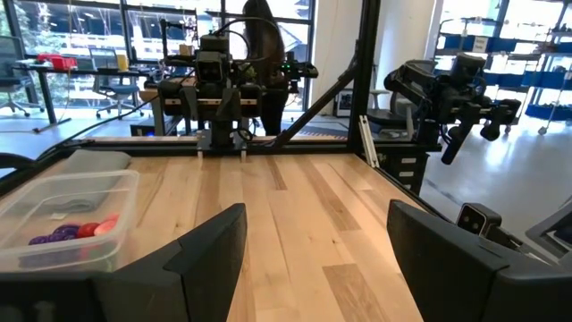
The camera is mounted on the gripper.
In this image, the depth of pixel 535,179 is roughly 265.1 centimeters.
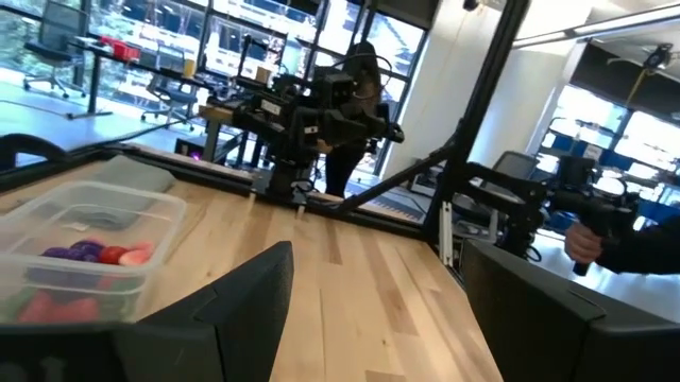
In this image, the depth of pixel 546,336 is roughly 6.7 centimeters.
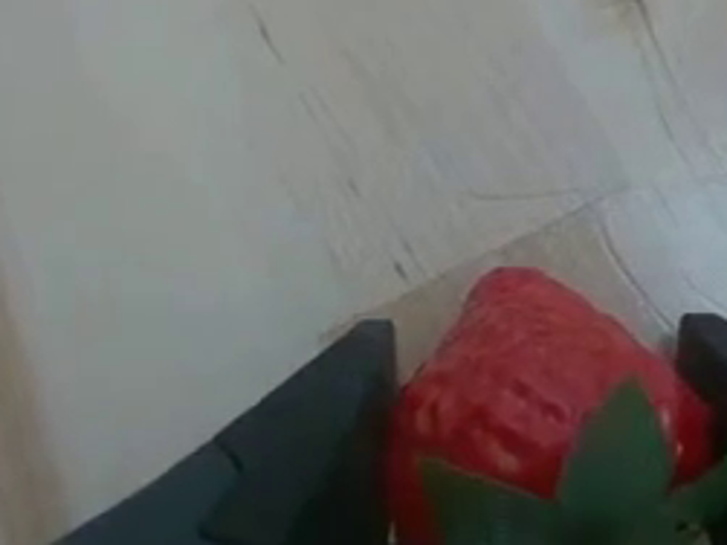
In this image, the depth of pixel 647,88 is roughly 11.8 centimeters.
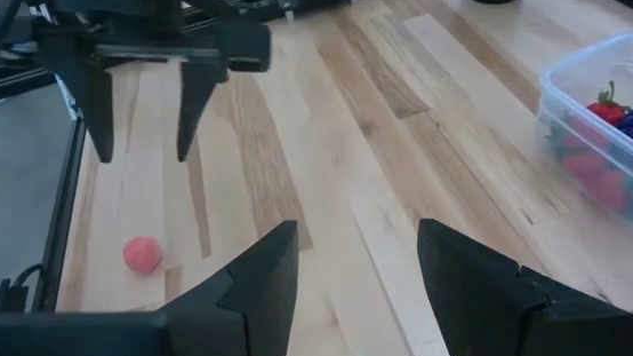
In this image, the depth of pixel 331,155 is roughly 39.2 centimeters.
